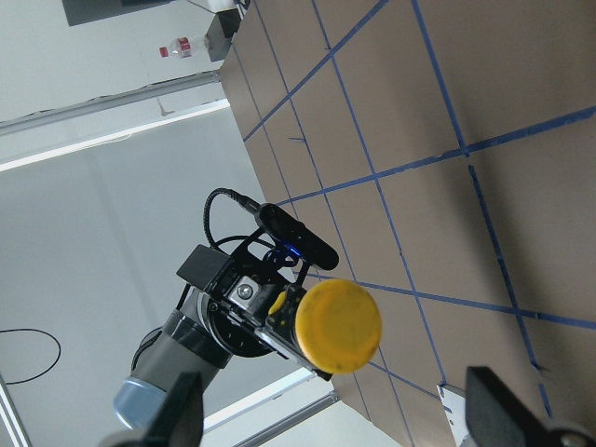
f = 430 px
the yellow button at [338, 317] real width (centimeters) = 5
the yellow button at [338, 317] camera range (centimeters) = 27
